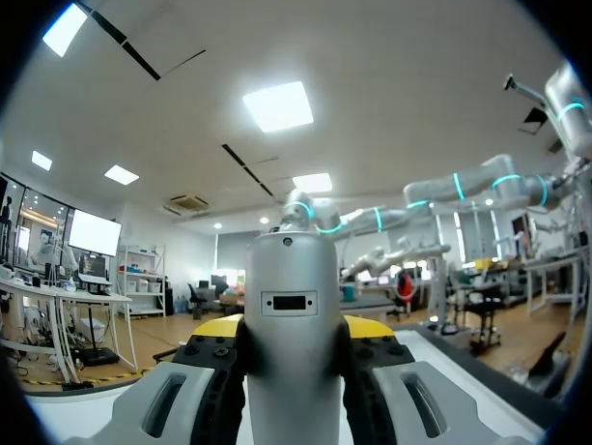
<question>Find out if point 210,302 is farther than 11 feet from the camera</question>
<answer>Yes</answer>
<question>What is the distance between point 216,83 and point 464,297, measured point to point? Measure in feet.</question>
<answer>12.4 feet</answer>
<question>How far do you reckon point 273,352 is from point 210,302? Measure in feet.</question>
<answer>18.5 feet</answer>
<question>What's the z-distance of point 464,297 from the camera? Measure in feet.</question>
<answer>6.2 feet</answer>
